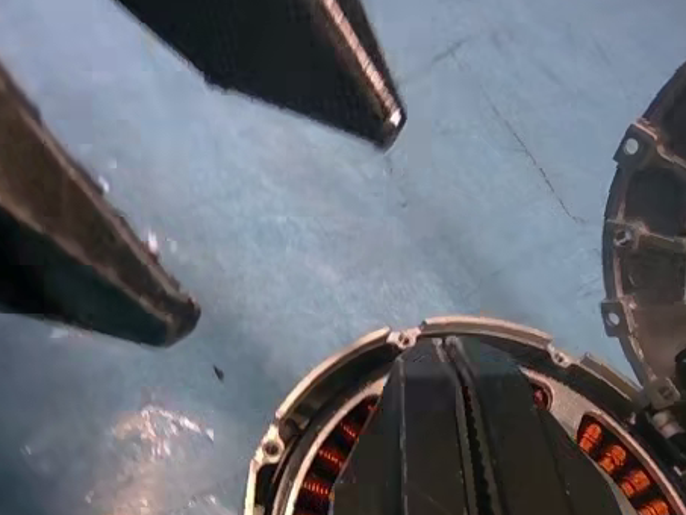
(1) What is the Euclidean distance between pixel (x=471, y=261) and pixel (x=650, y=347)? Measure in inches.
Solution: roughly 2.7 in
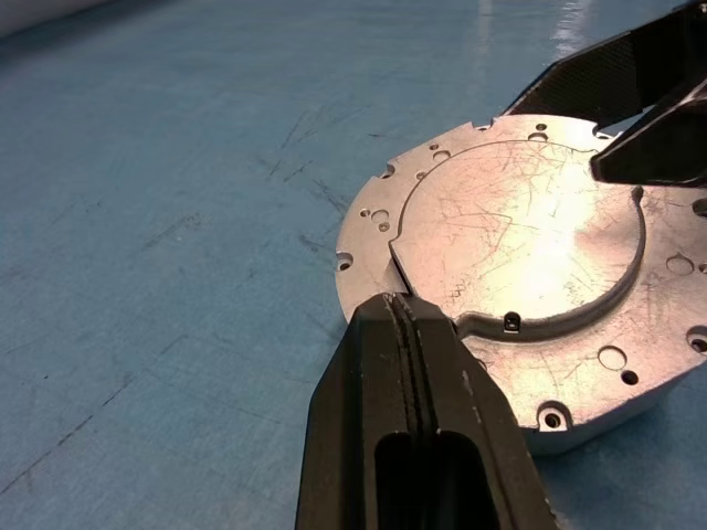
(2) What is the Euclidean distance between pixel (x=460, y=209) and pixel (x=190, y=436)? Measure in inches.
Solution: roughly 3.9 in
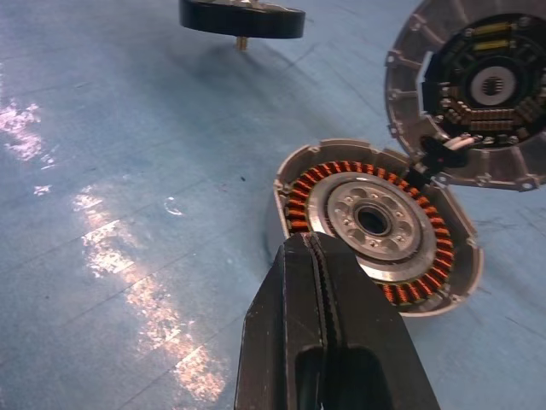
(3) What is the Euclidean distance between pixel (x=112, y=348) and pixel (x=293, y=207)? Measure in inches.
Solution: roughly 3.6 in
